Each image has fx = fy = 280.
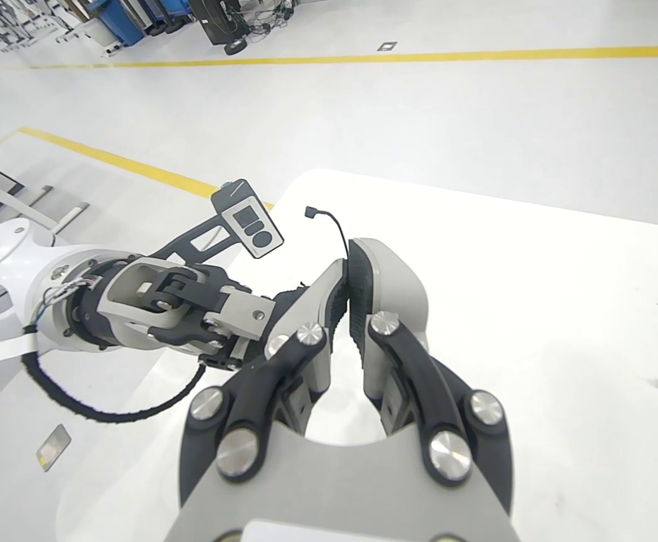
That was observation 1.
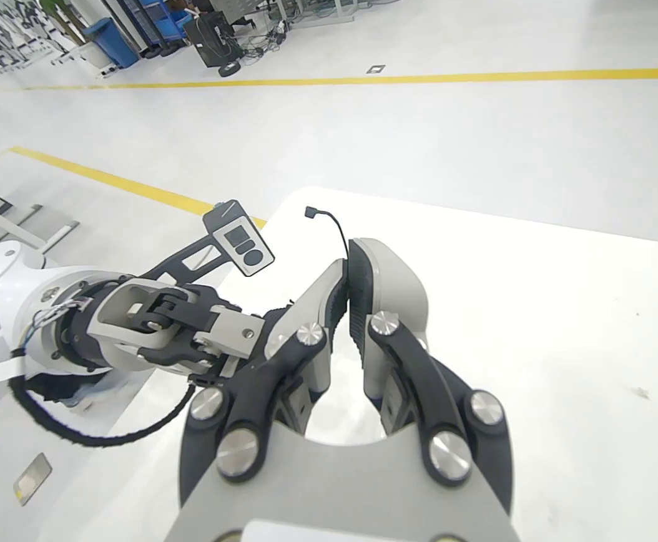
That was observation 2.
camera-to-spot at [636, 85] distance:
1.242 metres
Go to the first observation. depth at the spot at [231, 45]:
2.885 metres
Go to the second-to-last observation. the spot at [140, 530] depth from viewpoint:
0.324 metres
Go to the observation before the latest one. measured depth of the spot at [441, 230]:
0.384 metres
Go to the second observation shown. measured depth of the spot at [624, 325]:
0.272 metres
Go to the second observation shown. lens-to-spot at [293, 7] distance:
3.315 metres
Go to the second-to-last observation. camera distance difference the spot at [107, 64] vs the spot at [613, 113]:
2.791 metres
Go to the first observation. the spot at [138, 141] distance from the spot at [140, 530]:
2.935 metres
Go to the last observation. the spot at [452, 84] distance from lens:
1.714 metres
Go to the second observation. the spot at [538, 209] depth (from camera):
1.089 metres
